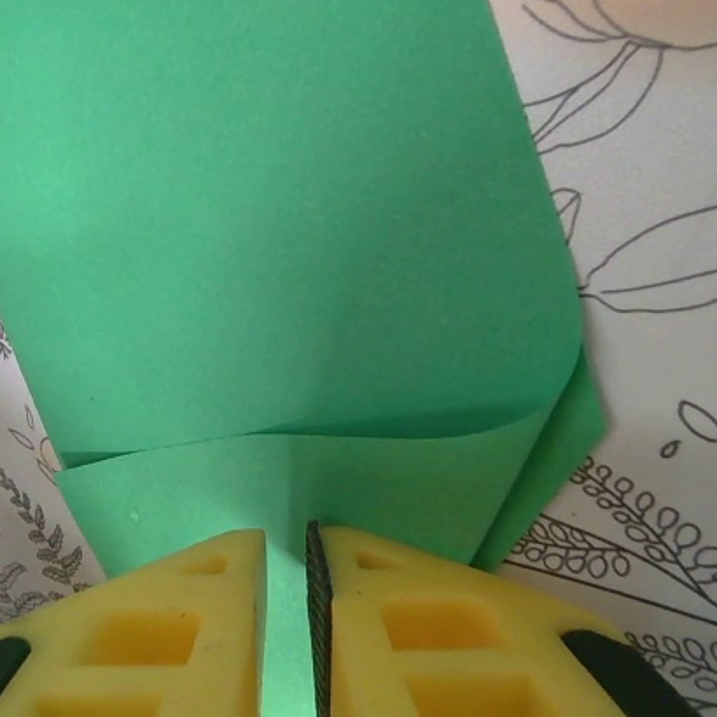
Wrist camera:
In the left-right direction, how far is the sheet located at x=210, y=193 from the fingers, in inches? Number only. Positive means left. 0.4
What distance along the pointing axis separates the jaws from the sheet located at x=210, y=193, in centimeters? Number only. 1.7
